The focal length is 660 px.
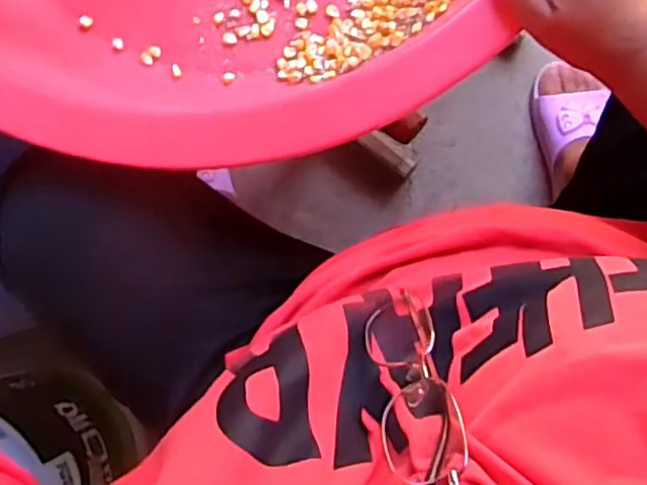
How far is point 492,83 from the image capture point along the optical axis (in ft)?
2.84

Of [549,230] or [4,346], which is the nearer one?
[549,230]

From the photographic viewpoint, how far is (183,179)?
47.1 centimetres

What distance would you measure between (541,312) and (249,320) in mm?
244

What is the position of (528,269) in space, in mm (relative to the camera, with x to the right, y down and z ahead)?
(107, 14, 343)

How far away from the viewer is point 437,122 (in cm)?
87.7

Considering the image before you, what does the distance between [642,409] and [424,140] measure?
67.2 cm

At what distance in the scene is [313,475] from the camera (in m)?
0.29

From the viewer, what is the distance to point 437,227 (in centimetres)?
44.4

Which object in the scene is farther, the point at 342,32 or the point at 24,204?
the point at 342,32

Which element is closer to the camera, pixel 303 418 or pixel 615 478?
pixel 615 478

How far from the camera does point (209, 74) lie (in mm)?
563

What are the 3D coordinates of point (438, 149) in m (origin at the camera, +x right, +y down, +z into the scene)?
(0.155, -0.124, 0.883)

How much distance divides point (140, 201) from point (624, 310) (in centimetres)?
30.5

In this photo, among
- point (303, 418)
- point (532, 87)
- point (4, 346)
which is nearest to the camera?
point (303, 418)

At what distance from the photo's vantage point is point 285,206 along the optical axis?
0.93m

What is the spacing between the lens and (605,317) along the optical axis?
0.28 meters

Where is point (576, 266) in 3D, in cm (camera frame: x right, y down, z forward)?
(12.6, 1.2, 32.6)

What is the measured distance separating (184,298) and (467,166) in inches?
21.00

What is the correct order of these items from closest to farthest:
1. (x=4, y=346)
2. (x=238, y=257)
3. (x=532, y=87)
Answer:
(x=238, y=257) < (x=532, y=87) < (x=4, y=346)

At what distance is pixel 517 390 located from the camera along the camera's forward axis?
272 millimetres
